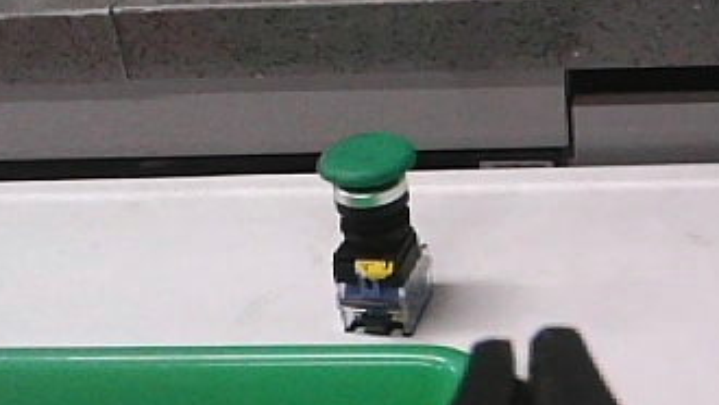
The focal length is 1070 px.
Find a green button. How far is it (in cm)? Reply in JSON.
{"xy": [375, 160], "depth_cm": 41.7}
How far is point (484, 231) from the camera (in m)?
0.509
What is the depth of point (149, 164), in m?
0.588
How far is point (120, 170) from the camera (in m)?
0.590
